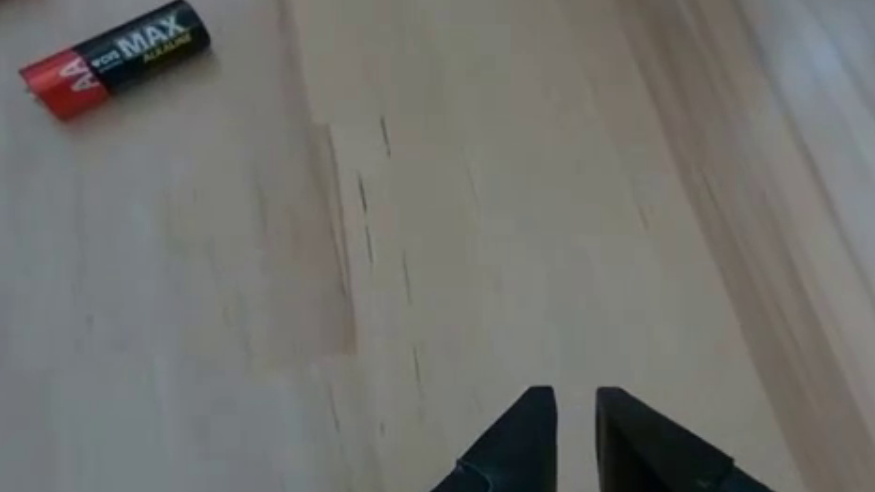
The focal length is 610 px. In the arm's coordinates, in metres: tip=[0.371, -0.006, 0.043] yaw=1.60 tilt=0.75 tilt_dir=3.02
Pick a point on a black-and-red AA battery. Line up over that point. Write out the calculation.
Black-and-red AA battery: at (113, 59)
Where the gripper would land: (528, 455)
Error right in the picture ≈ -0.120 m
Error up in the picture ≈ 0.104 m
Picture right, in the arm's axes = (cos(yaw), sin(yaw)) = (cos(1.60), sin(1.60)) = (-0.029, 1.000)
Picture up, in the arm's axes = (-sin(yaw), cos(yaw)) = (-1.000, -0.029)
Move = error right * picture right + error up * picture up = -0.120 * (-0.029, 1.000) + 0.104 * (-1.000, -0.029) = (-0.101, -0.123) m
Goal = tip + move = (0.371, -0.006) + (-0.101, -0.123) = (0.270, -0.129) m
Length of the move = sqrt((-0.101)^2 + (-0.123)^2) = 0.159 m
Already lined up (within 0.02 m)? 0.159 >= 0.02, so no
